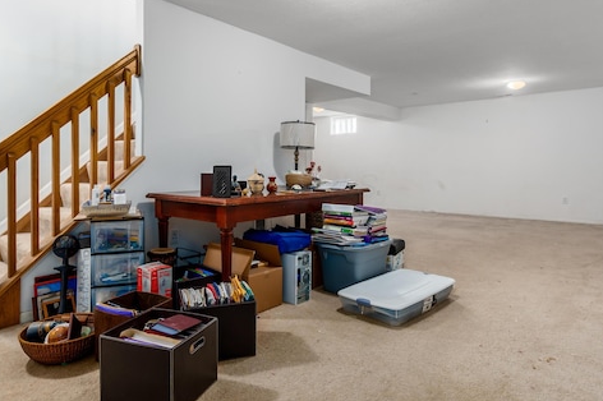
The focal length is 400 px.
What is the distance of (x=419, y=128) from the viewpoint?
8.29 meters

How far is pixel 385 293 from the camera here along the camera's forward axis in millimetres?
2565

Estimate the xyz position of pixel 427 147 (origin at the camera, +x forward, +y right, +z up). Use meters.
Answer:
(8.23, 2.56, 1.09)

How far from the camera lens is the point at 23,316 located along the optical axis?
2.34 m

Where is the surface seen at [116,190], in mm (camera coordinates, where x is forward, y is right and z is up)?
(2588, -1196, 65)

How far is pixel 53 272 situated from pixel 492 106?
24.1 feet

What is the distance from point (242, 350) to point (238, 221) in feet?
2.70

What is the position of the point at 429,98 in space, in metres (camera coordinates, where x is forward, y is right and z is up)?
(7.39, 2.36, 1.88)

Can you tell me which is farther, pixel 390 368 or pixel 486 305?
pixel 486 305

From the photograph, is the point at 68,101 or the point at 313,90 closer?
the point at 68,101

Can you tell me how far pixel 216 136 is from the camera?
3.39 m

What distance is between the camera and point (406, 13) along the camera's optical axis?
3.24 metres

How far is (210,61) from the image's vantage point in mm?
3303

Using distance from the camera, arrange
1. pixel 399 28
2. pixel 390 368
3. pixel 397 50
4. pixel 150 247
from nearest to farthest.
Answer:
pixel 390 368 → pixel 150 247 → pixel 399 28 → pixel 397 50

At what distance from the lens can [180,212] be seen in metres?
2.72

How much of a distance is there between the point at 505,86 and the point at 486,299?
4.61 m

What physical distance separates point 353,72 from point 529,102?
12.4 feet

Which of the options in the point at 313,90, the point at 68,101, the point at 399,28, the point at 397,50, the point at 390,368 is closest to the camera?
the point at 390,368

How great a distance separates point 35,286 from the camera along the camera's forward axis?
7.73 feet

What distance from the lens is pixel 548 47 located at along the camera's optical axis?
4.24m

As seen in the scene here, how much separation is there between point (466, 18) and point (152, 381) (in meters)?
3.49

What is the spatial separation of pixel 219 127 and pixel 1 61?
1.71 m

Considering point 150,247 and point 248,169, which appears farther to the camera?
point 248,169
